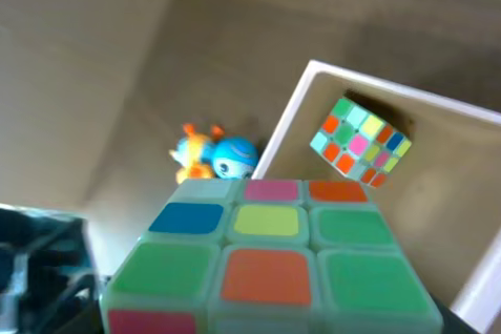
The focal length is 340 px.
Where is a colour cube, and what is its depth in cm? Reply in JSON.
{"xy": [361, 146], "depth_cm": 28.8}
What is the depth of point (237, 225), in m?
0.08
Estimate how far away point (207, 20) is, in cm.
66.6
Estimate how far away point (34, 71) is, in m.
0.77
